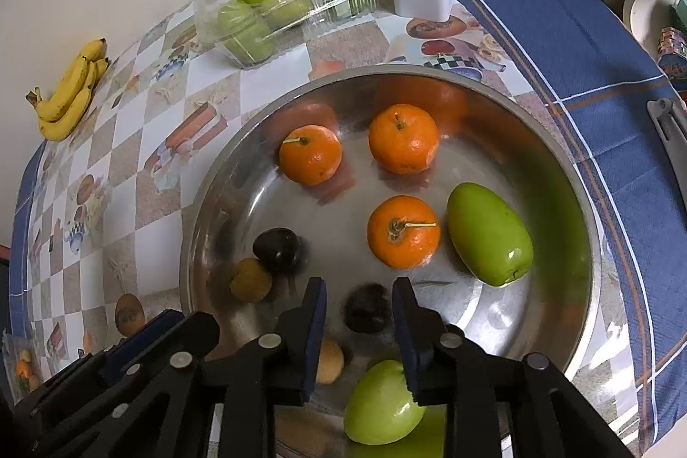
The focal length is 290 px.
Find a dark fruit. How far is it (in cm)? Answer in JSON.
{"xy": [367, 306], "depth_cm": 14.7}
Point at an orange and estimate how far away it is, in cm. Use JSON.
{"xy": [399, 244], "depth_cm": 13.4}
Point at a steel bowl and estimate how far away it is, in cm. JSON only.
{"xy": [494, 145], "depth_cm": 15.7}
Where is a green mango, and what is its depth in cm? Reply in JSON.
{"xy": [491, 239], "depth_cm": 12.3}
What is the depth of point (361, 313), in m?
0.15
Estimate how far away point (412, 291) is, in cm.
10.8
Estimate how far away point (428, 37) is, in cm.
20.4
